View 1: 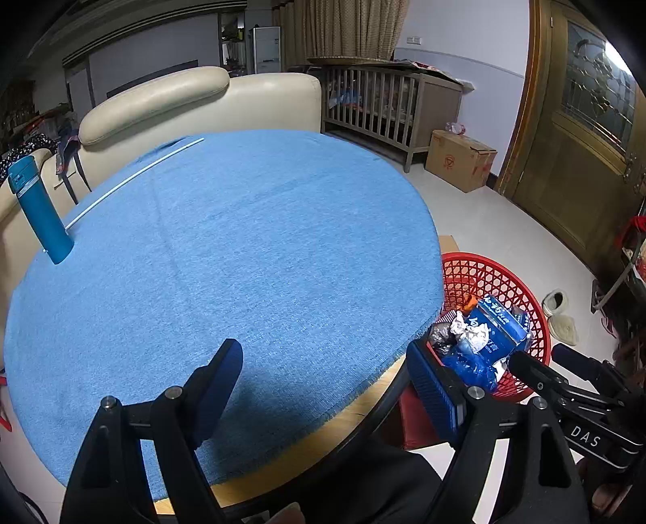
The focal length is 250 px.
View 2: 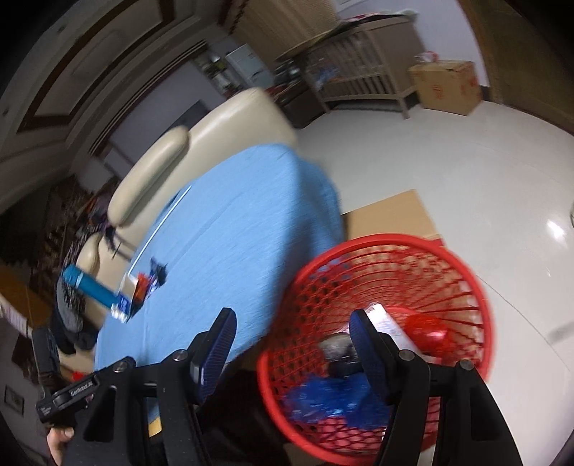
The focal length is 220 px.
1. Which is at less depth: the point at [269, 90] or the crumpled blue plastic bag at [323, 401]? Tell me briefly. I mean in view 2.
The crumpled blue plastic bag at [323, 401] sits closer.
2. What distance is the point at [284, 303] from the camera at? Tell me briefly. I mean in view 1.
22.7 centimeters, roughly.
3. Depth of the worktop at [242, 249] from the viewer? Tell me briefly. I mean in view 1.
The depth is 27.5 centimeters.
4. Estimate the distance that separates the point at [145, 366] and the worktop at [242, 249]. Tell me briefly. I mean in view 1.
roughly 16.7 centimeters
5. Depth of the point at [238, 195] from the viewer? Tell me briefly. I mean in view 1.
Around 35.9 centimeters.
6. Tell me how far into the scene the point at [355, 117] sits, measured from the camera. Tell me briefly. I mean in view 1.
That's 196.4 centimeters.
